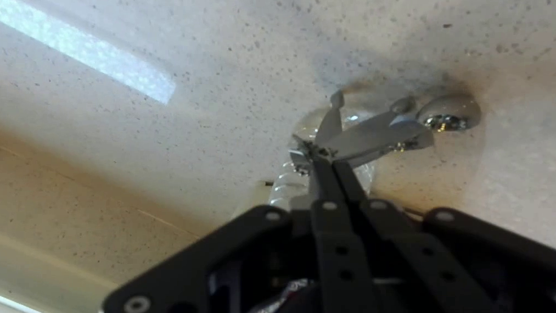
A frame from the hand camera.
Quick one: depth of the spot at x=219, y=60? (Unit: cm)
28.2
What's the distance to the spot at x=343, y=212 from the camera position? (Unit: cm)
12.6
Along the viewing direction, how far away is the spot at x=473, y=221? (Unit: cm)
12.4
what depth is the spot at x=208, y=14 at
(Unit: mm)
251
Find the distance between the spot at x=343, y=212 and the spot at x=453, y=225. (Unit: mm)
31
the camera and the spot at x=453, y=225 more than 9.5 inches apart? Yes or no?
No
